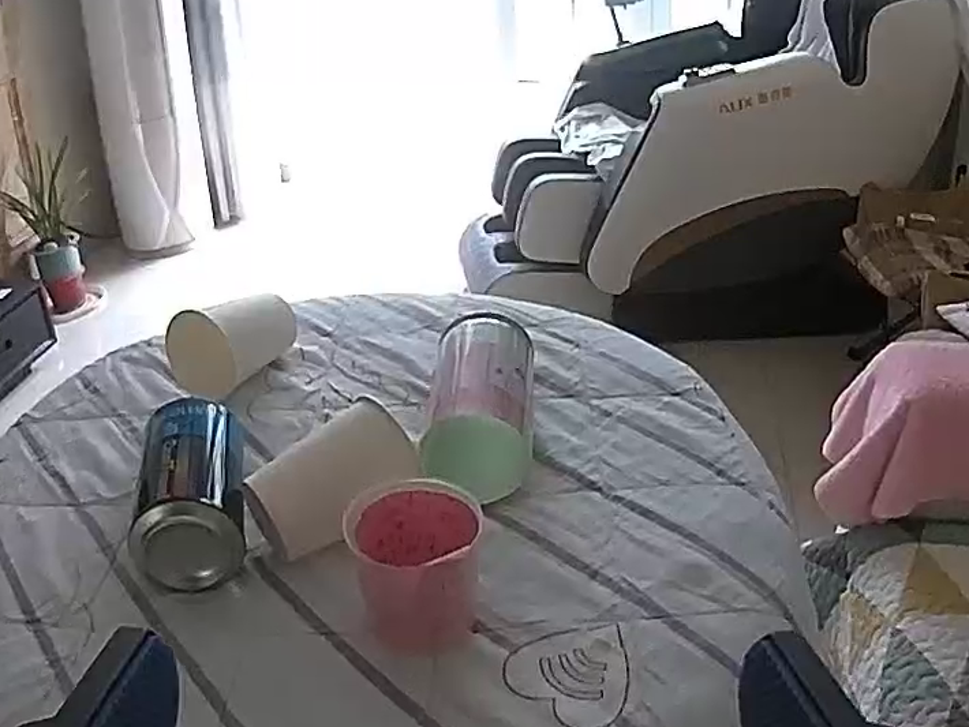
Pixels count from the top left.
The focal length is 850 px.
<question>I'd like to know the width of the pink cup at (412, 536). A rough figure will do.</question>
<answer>Around 5 centimeters.</answer>
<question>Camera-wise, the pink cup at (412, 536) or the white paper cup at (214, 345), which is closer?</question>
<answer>The pink cup.</answer>
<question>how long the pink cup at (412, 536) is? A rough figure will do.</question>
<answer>Around 8 centimeters.</answer>
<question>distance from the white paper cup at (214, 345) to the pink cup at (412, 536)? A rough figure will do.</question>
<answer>Around 25 centimeters.</answer>
